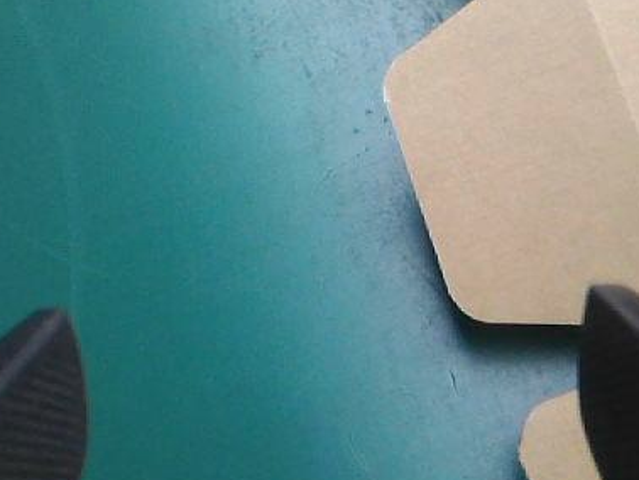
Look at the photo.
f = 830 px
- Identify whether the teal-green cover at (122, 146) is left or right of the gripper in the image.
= left
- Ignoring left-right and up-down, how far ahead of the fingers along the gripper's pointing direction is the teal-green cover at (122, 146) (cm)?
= 34.4
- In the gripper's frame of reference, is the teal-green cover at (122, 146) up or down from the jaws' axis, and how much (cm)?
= 10.1 down
